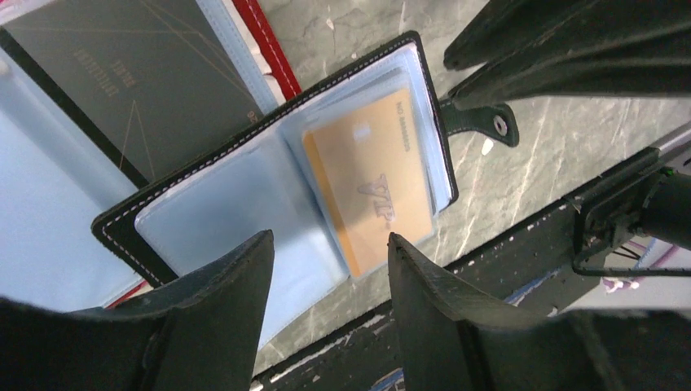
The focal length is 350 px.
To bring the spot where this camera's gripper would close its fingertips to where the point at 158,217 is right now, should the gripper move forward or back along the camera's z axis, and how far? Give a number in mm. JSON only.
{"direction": "back", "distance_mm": 24}

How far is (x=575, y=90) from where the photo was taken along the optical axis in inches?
4.38

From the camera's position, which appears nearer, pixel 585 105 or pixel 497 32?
pixel 497 32

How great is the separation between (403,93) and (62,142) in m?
0.130

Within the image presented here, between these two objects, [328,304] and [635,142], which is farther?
[635,142]

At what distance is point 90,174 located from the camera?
0.120 metres

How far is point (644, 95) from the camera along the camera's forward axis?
0.105m

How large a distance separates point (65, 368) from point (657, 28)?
117 millimetres

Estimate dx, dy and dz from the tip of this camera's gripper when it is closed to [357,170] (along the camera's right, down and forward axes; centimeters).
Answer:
(1.2, -3.0, 1.2)

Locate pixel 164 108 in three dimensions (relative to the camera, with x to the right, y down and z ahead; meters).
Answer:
(-0.063, -0.031, 0.123)

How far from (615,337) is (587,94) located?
106 millimetres

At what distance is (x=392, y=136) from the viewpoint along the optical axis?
6.43 inches

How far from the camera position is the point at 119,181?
0.125 meters

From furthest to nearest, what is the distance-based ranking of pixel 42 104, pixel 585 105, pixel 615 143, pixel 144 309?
pixel 615 143
pixel 585 105
pixel 42 104
pixel 144 309

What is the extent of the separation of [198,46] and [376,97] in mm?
72

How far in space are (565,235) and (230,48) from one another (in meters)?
0.299

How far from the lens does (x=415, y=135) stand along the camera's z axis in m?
0.169

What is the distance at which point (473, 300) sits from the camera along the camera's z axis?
7.8cm

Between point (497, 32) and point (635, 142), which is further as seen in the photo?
point (635, 142)

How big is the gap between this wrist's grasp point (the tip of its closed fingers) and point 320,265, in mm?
36

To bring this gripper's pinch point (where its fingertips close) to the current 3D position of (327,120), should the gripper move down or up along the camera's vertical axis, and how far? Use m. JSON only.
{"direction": "up", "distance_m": 0.049}

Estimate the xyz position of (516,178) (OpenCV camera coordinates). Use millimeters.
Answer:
(120, -13, 244)

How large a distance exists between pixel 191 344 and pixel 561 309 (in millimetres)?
371

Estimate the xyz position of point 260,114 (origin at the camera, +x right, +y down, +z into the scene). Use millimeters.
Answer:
(-34, -33, 141)

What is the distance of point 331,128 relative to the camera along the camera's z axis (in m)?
0.147

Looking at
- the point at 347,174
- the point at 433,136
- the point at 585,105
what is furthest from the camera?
the point at 585,105

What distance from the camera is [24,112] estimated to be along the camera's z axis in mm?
107
